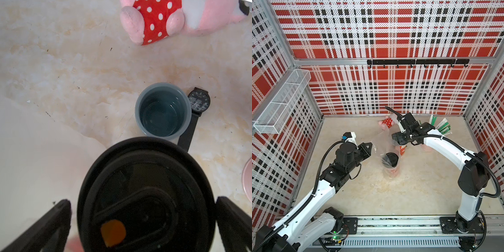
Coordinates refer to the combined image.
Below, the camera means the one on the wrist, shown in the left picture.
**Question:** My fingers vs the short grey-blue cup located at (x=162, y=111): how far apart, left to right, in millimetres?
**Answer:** right: 35 millimetres

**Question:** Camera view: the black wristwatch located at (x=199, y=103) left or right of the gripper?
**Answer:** right

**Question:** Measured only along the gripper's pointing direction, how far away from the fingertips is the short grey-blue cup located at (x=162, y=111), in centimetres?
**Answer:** about 18.6 centimetres

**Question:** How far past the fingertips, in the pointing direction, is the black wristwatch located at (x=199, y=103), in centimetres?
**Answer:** about 19.6 centimetres

